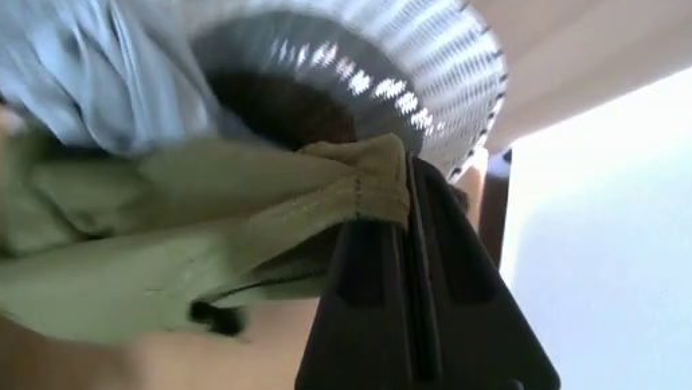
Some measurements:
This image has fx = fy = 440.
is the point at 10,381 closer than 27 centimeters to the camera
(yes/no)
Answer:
No.
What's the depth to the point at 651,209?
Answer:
73.1 centimeters.
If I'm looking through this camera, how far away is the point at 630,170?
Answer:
77.4 centimeters.
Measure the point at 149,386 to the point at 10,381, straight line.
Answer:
18.2 centimeters.
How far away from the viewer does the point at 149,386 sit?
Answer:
70.5 centimeters.
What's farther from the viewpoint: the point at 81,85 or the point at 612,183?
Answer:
The point at 612,183.
